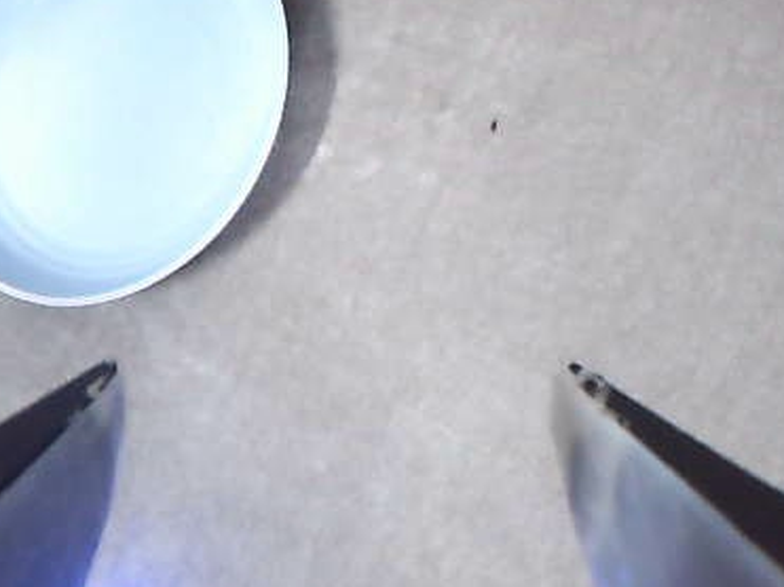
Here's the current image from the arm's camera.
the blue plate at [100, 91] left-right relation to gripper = Left
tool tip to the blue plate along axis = 33.6 cm
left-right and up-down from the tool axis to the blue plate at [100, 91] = Left by 12.3 cm and down by 4.4 cm
